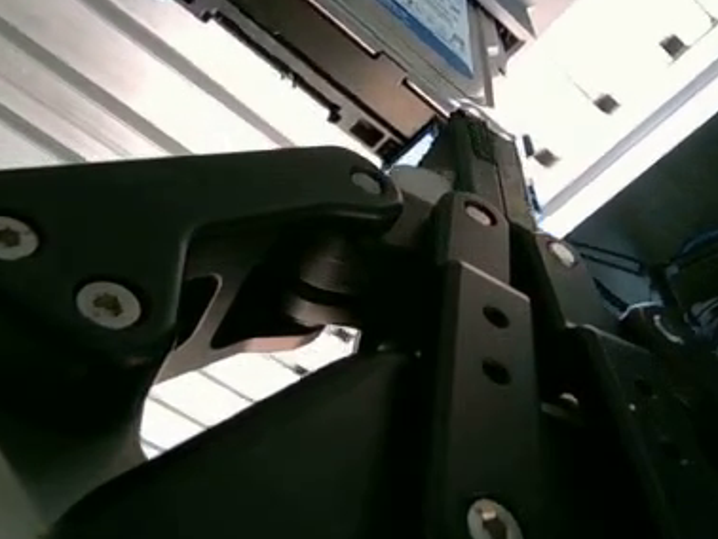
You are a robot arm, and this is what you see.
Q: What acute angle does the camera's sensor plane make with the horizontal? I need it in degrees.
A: 38
